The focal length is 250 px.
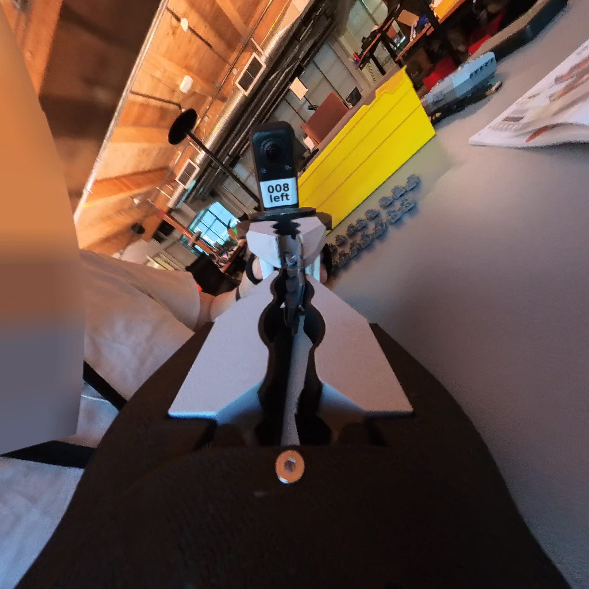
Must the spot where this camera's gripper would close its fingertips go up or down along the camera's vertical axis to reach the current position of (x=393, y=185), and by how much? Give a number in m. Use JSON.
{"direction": "up", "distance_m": 0.155}

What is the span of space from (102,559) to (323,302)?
88 mm

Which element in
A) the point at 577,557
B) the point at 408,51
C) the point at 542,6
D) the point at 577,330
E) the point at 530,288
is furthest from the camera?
the point at 408,51

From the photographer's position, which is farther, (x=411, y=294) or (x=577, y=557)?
(x=411, y=294)

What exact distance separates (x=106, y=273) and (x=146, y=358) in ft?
0.467

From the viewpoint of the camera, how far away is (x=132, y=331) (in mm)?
306

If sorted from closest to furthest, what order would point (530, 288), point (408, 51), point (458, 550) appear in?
point (458, 550), point (530, 288), point (408, 51)

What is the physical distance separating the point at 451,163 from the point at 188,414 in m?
0.352

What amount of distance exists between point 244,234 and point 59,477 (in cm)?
25.5

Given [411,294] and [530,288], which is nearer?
[530,288]

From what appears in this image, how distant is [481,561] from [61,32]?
3729 millimetres

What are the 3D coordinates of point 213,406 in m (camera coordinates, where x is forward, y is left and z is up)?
(0.065, 0.022, -0.030)

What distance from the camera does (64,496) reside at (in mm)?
202

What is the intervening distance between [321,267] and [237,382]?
215 mm

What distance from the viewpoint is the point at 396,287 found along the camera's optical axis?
0.212m

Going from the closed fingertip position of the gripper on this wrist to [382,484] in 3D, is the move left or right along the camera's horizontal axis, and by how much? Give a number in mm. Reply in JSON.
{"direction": "right", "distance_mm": 18}

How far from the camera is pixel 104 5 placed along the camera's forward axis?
7.345 feet

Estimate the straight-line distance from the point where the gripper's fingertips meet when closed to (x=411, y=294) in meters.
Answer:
0.102

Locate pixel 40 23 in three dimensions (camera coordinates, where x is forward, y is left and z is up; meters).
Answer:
(2.027, 2.087, 2.223)

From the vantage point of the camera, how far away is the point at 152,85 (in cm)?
400.2

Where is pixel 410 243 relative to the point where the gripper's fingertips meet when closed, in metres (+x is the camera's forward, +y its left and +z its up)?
(0.086, -0.114, 0.036)

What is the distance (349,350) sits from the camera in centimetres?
8.2

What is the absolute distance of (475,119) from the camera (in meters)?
0.310

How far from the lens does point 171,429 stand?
60mm

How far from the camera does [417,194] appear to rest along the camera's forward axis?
0.296 m

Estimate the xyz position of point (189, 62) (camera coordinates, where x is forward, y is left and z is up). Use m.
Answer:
(4.389, 1.861, 4.122)
